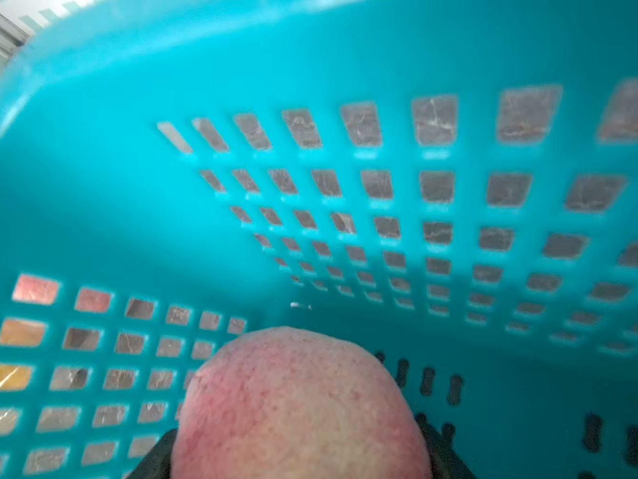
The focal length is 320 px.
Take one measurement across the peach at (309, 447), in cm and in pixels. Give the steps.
True span ≈ 6.5 cm
Endpoints: (173, 447), (425, 447)
Span in the image = 425 - 173 = 252 px
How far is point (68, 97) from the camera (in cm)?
8.3
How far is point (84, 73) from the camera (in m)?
0.08
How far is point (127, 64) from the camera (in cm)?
7.2
